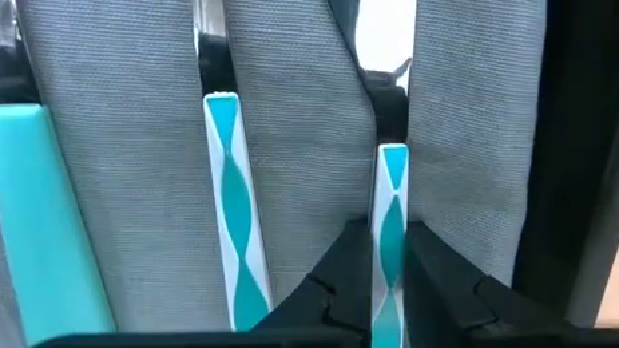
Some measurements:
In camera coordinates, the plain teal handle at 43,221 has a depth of 10 centimetres.
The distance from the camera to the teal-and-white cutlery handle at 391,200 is 10 centimetres.
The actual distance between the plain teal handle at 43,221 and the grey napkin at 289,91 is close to 6 centimetres.
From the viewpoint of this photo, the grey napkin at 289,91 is 9 centimetres away.
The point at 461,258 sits 8 centimetres from the camera.
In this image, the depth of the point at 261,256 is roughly 10 centimetres.
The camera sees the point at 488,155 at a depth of 9 centimetres.
